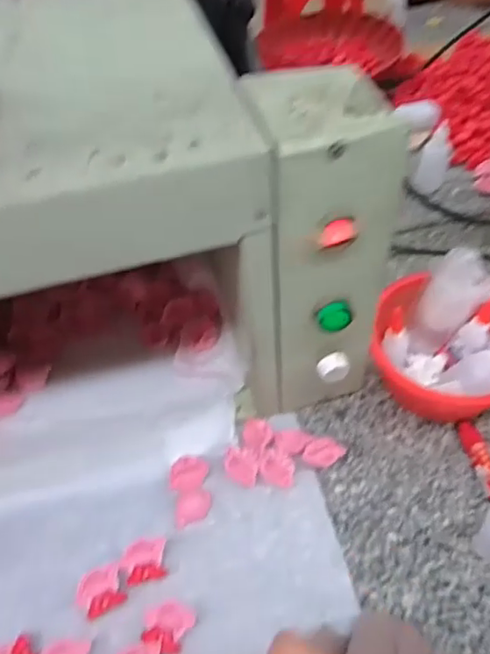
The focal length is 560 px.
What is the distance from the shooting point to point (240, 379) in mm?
530

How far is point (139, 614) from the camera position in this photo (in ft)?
1.381

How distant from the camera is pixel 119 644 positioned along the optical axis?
407mm

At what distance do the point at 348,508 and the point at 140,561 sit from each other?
17.8 cm

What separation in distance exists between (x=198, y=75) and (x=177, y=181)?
0.297ft

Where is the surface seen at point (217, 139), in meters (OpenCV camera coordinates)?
(-0.015, -0.106, 0.316)

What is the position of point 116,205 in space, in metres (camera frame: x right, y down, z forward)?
(-0.070, -0.066, 0.303)

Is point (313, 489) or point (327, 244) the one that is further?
point (313, 489)

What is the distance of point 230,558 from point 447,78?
2.446 ft

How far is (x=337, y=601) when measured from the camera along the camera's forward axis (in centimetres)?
42.2

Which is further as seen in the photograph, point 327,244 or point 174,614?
point 174,614

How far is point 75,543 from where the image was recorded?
47.1cm

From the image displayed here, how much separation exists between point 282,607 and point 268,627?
0.018 metres

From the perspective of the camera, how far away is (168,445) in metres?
0.516

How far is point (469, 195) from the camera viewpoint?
2.364ft

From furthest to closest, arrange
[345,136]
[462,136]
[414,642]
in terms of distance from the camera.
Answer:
[462,136] → [414,642] → [345,136]

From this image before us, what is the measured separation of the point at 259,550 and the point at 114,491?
0.143 m

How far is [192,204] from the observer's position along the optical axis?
1.057 feet

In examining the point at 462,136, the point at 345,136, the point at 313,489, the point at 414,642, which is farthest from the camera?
the point at 462,136

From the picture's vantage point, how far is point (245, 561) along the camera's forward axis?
0.447 metres

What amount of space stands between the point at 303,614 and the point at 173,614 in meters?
0.099

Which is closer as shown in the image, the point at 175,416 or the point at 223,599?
the point at 223,599

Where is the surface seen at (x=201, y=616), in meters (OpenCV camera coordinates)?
(-0.034, 0.222, 0.420)
